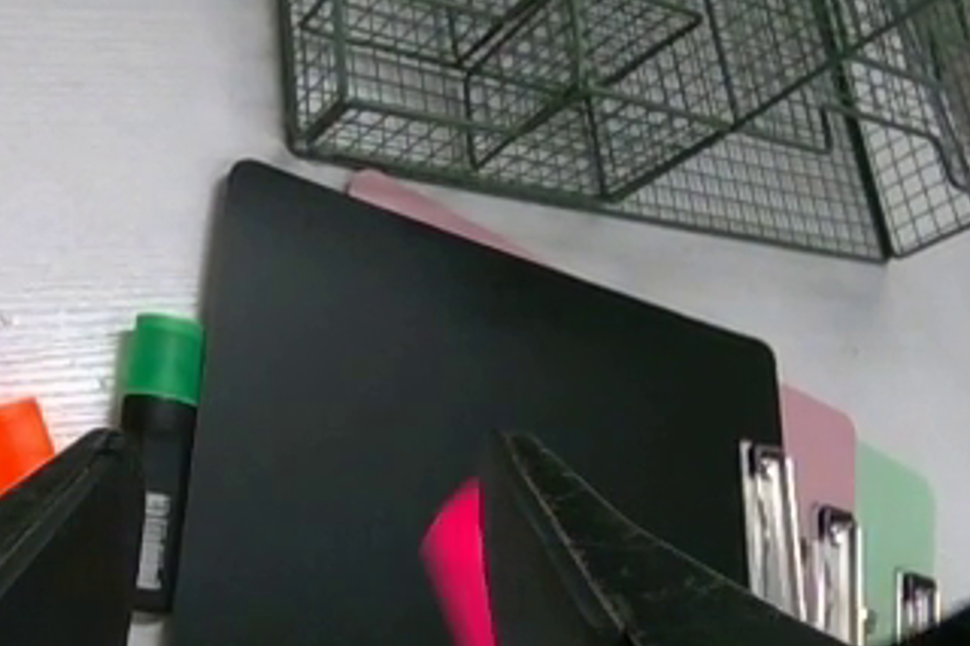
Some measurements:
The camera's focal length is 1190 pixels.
Taking horizontal pixel position as a number rising toward the right, does the orange cap seen at column 4, row 441 score higher than the green cap seen at column 168, row 344?
=> No
If you subtract the horizontal image position of the orange cap seen at column 4, row 441 from that of the green cap seen at column 168, row 344, measured from the left edge, is the result positive?
=> Yes
